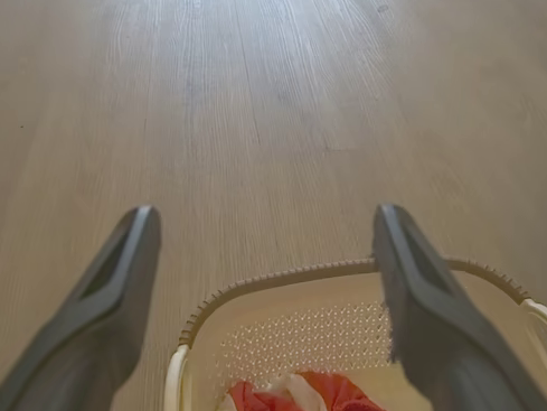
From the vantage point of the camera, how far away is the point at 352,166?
2.677 feet

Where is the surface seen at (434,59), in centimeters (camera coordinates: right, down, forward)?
(30.6, -27.8, 103.0)

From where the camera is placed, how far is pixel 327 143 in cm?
85.7

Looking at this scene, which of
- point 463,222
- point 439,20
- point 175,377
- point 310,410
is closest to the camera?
point 175,377

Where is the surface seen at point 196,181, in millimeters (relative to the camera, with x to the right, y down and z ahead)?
(-113, -35, 807)

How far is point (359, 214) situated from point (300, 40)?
0.497 m

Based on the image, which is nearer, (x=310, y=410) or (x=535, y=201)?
(x=310, y=410)

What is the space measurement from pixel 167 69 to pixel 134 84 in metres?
0.071

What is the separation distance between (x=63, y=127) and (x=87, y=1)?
0.504m

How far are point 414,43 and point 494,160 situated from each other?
0.368 metres

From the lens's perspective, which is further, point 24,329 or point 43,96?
point 43,96

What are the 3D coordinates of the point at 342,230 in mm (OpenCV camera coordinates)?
(90, 32, 727)

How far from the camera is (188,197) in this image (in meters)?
0.783

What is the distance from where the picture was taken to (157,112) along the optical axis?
933 mm

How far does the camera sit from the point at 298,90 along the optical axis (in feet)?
3.181

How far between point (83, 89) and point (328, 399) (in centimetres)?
71.8

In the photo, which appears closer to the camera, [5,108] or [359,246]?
[359,246]

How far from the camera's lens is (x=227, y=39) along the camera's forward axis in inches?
43.62

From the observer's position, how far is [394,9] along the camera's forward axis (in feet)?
3.880

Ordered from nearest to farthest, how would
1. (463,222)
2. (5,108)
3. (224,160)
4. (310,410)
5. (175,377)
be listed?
(175,377) → (310,410) → (463,222) → (224,160) → (5,108)

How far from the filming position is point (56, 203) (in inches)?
31.06

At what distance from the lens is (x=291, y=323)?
1.689 feet

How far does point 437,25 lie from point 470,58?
0.141 m
